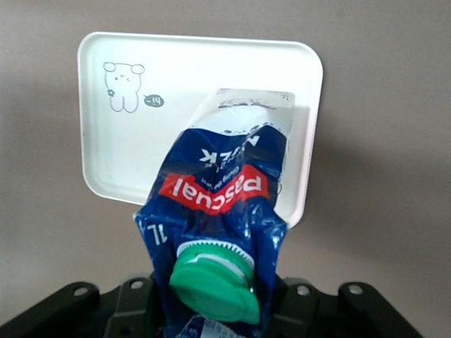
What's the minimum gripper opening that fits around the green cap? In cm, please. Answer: about 3.0 centimeters
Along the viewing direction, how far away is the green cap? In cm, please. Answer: about 10.7 centimeters
